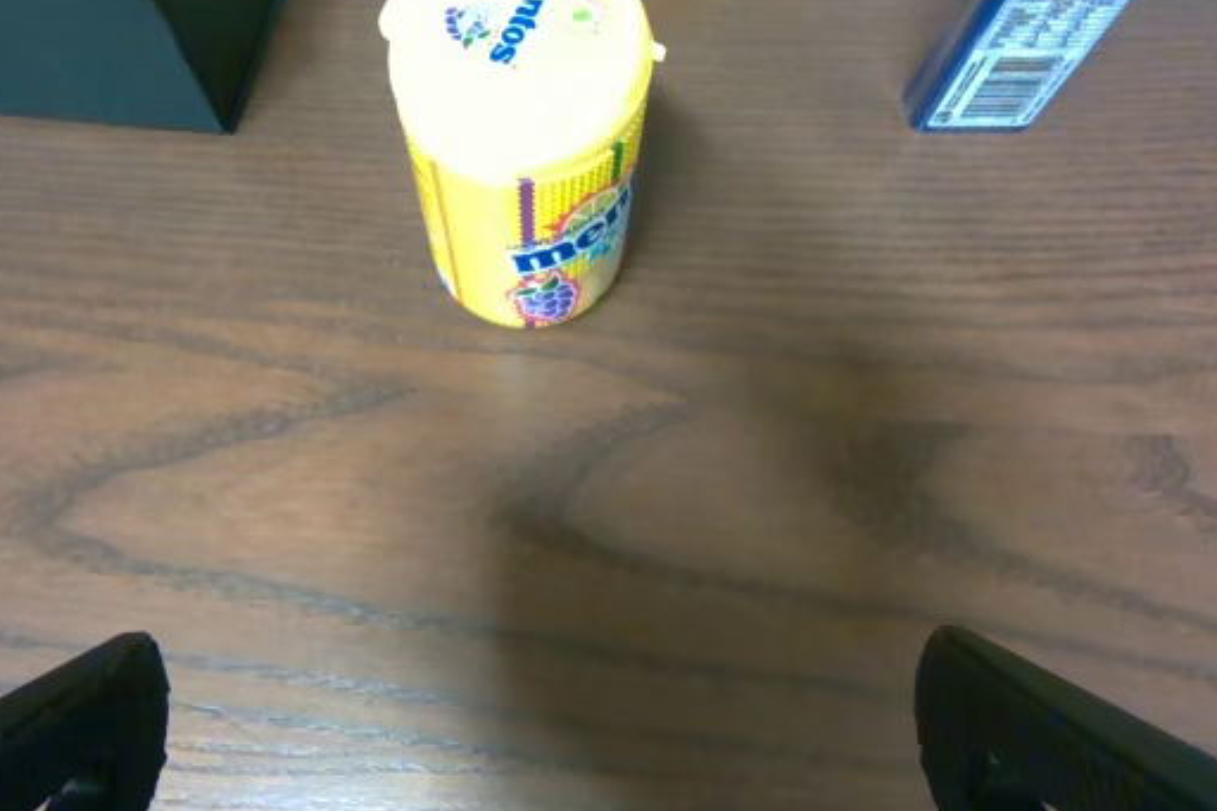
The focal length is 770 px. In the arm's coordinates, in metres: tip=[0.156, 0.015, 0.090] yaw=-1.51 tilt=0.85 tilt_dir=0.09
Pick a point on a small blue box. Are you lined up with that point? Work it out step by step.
Small blue box: pixel (992, 77)
Where the gripper would land if lowered vertically: (541, 722)
Error right in the image ~ 0.137 m
Error up in the image ~ 0.178 m
Image right, in the arm's axes = (cos(yaw), sin(yaw)) = (cos(-1.51), sin(-1.51)) = (0.061, -0.998)
Image up, in the arm's axes = (-sin(yaw), cos(yaw)) = (0.998, 0.061)
Move = error right * image right + error up * image up = 0.137 * (0.061, -0.998) + 0.178 * (0.998, 0.061) = (0.186, -0.126) m
Target = tip + move = (0.156, 0.015) + (0.186, -0.126) = (0.342, -0.111) m
Distance to move = sqrt(0.186**2 + (-0.126)**2) = 0.225 m
Lined up (within 0.02 m)? 0.225 >= 0.02, so no
